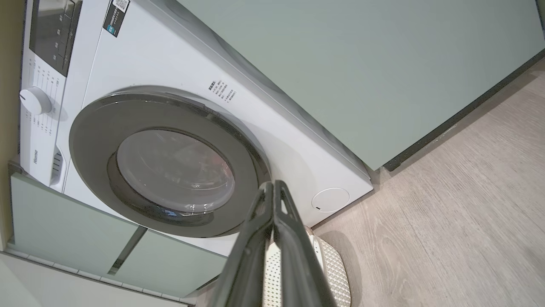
Work out how far pixel (489, 181) is from pixel (139, 188). Report lengths in centimetres.
Close to 84.7 centimetres.

how far away is pixel (362, 215) from the camera in this shot
Report lengths in centimetres.
I'd estimate 60.2 centimetres.

Depth reading at pixel (139, 188) (centimetres)?
The depth is 58.4 centimetres.

So how far away from us is pixel (353, 272) in this picture (centimetres)?
Estimated at 53.5 centimetres.

Estimate the distance from the camera to pixel (489, 181). Report lengths in centimetres.
It's 40.6 centimetres away.

Work out how far pixel (329, 117) is from the camera's viewpoint. Report lengths in centimetres.
Roughly 44.5 centimetres.

